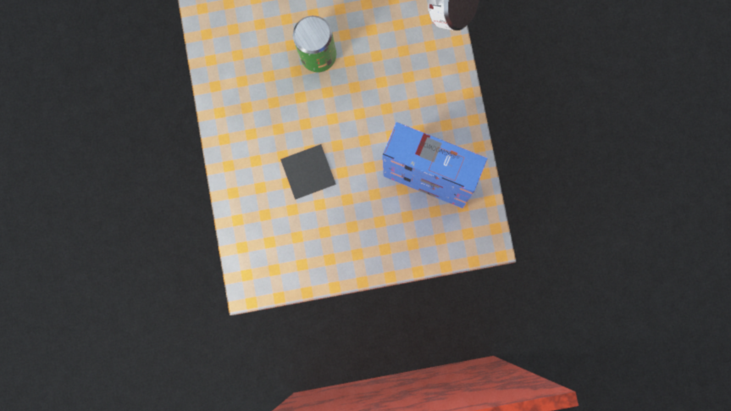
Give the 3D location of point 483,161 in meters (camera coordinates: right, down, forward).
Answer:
(0.178, -0.067, 1.315)

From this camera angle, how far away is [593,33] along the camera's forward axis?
2345 mm

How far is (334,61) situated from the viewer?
1.547 meters

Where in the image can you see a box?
[432,165]

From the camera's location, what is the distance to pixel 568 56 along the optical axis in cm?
234.0

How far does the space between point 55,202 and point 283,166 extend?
1054 mm

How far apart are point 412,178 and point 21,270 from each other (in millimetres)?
1355

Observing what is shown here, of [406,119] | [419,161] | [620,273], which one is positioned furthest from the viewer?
[620,273]

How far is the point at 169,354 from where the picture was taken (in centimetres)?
227.5

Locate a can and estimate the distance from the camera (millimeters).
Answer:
[314,43], 1439 millimeters

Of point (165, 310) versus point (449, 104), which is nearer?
point (449, 104)

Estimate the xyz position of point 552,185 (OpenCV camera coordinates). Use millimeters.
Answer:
(496, -54, 2299)

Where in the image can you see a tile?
[307, 171]

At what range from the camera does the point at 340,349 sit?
2.263 m

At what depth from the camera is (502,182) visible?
230.4 cm

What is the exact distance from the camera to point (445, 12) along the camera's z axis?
3.944 ft

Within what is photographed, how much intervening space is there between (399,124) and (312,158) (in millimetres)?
261

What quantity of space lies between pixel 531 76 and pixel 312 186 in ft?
3.345

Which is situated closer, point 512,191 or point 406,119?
point 406,119

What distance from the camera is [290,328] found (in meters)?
2.274
